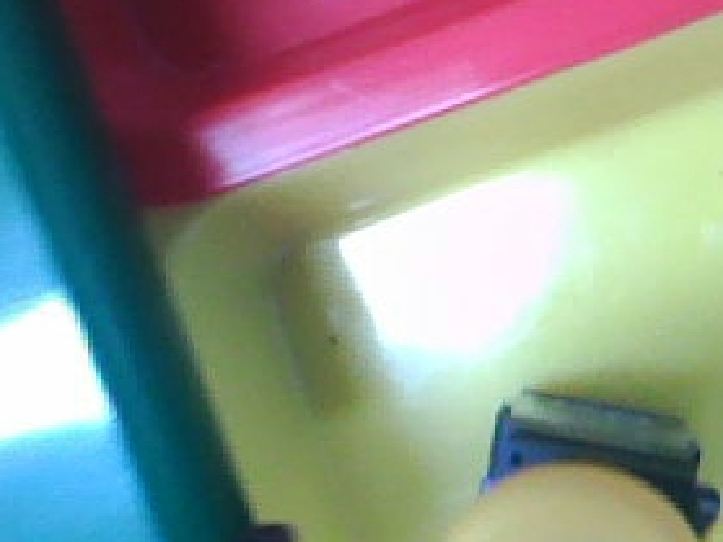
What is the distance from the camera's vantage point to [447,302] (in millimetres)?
245

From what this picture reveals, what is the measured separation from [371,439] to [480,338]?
0.029m

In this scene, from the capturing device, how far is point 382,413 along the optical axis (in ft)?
0.817

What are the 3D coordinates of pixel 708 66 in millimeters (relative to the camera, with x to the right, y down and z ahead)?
(61, -36, 220)

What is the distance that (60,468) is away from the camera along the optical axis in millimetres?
188

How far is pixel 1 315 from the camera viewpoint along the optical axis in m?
0.187

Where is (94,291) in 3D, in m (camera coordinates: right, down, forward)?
(-0.037, 0.003, 0.187)

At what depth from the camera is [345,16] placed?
242 millimetres

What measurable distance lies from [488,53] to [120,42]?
7.8 centimetres

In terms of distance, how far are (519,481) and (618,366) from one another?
0.075 metres

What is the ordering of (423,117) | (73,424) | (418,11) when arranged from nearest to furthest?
(73,424) < (423,117) < (418,11)

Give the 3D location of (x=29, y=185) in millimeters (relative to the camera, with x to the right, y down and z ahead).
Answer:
(-46, -12, 186)

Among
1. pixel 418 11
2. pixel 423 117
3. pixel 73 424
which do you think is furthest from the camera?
pixel 418 11

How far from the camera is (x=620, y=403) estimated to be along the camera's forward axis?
0.240m

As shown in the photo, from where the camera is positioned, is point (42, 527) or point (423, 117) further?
point (423, 117)

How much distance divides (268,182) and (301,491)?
2.43 inches

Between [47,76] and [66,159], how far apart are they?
1.2 centimetres

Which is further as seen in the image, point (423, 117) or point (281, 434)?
point (281, 434)

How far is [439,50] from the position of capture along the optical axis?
210 mm

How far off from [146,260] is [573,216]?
8.4 centimetres

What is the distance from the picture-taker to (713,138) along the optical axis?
23.2 centimetres

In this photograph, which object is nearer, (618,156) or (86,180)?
(86,180)

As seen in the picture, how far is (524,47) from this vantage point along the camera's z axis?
20.7 cm
